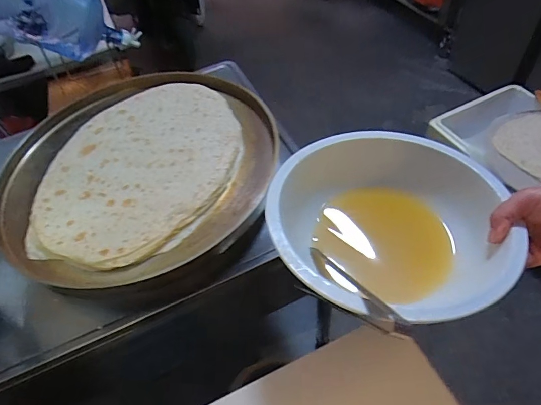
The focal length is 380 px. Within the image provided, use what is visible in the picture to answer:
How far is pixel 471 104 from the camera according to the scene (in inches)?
60.43

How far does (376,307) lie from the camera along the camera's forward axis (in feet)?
1.082

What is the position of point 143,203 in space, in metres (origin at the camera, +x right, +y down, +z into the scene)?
(-0.236, 0.002, 0.703)

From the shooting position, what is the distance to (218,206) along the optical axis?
70.5 centimetres

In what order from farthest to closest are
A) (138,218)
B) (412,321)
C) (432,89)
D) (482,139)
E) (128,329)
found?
(432,89)
(482,139)
(138,218)
(128,329)
(412,321)

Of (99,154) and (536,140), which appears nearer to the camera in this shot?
(99,154)

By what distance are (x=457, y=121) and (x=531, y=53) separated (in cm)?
53.0

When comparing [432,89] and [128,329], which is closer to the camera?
[128,329]

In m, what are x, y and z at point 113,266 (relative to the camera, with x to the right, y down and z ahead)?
(-0.264, 0.108, 0.634)

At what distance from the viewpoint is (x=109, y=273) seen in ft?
2.077

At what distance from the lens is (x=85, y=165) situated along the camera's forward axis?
30.89 inches

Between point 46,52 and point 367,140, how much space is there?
4.076 ft

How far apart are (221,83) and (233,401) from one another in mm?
697

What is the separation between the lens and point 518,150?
1.333 m

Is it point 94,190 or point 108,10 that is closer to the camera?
point 94,190

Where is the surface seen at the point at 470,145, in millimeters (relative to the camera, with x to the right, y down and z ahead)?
(765, -219, 1449)

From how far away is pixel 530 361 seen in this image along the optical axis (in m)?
1.185

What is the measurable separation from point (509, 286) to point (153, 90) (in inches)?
32.75

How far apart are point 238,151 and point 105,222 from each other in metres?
0.289

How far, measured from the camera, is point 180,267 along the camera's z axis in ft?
2.016

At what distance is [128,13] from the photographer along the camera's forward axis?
2.090 metres

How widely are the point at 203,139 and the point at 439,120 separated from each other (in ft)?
3.736

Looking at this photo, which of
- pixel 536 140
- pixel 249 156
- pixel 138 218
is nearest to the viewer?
pixel 138 218
